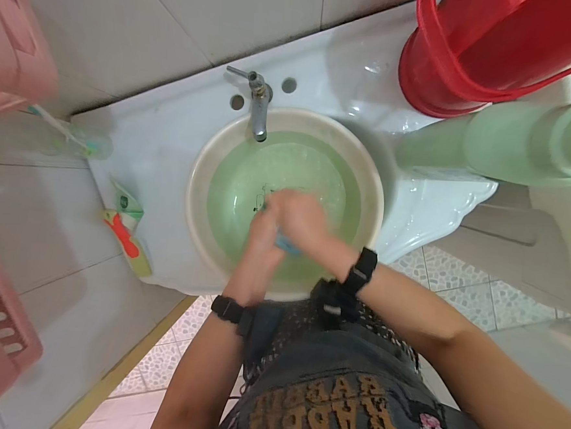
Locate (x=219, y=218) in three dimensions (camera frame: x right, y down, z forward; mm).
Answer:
(-139, 9, 514)

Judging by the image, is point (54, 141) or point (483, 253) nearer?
point (54, 141)

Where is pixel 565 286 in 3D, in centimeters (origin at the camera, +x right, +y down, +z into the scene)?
(51.7, 13.3, 45.1)

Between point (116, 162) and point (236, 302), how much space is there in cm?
40.0

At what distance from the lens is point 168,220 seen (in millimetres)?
540

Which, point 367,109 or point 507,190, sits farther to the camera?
point 507,190

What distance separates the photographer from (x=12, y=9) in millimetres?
197

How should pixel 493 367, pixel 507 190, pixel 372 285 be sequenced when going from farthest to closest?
pixel 507 190, pixel 372 285, pixel 493 367

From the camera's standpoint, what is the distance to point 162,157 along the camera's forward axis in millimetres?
515

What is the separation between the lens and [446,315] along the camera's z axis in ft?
0.91

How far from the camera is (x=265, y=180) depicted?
542mm

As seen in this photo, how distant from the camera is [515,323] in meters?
1.34

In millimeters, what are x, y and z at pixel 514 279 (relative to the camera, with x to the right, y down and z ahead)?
(547, 155, 583)

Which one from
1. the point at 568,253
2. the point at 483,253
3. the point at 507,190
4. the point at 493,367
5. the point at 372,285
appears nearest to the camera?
the point at 493,367

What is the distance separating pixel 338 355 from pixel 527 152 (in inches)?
11.15

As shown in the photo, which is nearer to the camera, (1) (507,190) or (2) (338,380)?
(2) (338,380)

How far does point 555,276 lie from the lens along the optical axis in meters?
0.47

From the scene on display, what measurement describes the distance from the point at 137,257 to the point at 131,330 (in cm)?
17.5

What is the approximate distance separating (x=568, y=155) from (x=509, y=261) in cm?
53.4

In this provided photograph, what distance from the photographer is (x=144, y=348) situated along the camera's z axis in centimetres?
56.7

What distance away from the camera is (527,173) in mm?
218

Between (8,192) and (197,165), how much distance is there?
25.0cm

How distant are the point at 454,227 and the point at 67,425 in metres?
0.75
